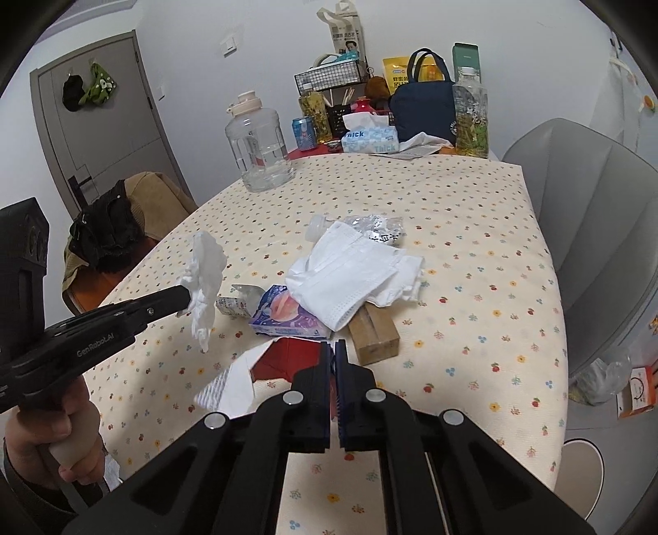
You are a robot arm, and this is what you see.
Prompt: how far between the spot at pixel (251, 145) and the spot at pixel (242, 122)
Measure in inches. A rough figure will do.
Response: 2

Prompt: Now determine: the spot at pixel (128, 163) or the spot at pixel (408, 361), which is farther from the camera?
Response: spot at pixel (128, 163)

Prompt: Give me the depth of the spot at pixel (509, 344). Measure in inches. A rough figure will do.
Response: 6

Prompt: Give the depth of the spot at pixel (281, 384) relative to the camera. Measure in inches. A rough figure will do.
Response: 7

Prompt: Could you estimate how far the spot at pixel (251, 145) is from the camera? Measure in inches. A rough figure will do.
Response: 18

Prompt: From the camera, how far is the spot at pixel (280, 201)? Measure in inches. A rough figure will do.
Response: 18

Prompt: How much distance lies between the spot at pixel (128, 163) and the spot at pixel (509, 344), point to point? Measure in inches. A rough figure will do.
Response: 76

